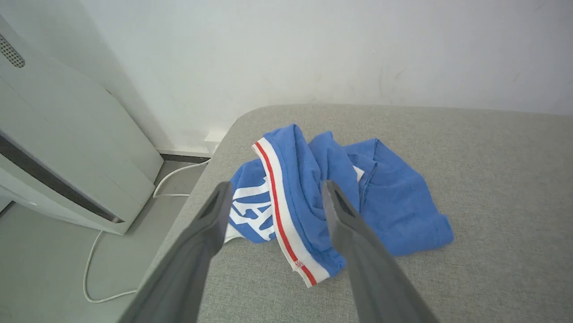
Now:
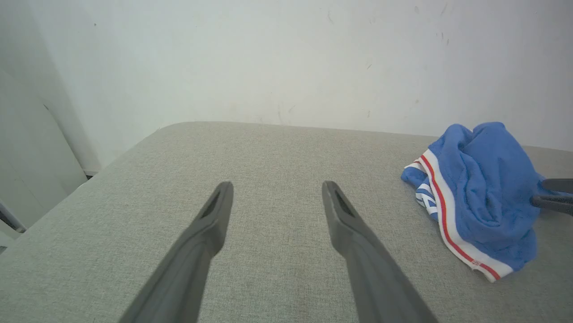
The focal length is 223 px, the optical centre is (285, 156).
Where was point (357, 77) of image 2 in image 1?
[518, 28]
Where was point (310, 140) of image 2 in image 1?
[466, 155]
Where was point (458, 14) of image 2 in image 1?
out of view
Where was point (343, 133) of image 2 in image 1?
[507, 134]
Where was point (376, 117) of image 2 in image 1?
[530, 86]
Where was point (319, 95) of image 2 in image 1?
[448, 57]
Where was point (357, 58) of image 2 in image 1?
[525, 0]
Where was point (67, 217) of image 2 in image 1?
hidden
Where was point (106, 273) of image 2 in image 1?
out of view
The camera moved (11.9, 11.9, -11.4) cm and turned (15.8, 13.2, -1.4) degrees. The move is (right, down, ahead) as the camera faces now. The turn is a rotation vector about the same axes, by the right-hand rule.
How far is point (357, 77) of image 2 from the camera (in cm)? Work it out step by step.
In image 1: (518, 28)
Lens distortion: too large to triangulate
Estimated depth ≈ 61.0 cm
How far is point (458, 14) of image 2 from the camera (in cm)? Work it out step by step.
In image 1: out of view, so can't triangulate
Estimated depth ≈ 50.8 cm
